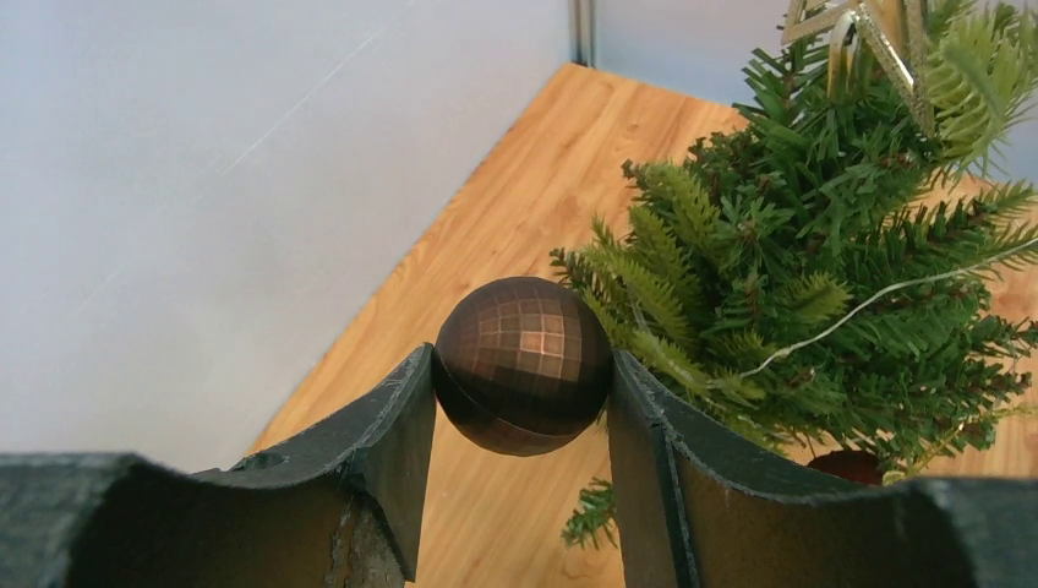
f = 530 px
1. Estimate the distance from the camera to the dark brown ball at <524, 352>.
4.9 in.
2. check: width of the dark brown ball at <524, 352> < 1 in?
No.
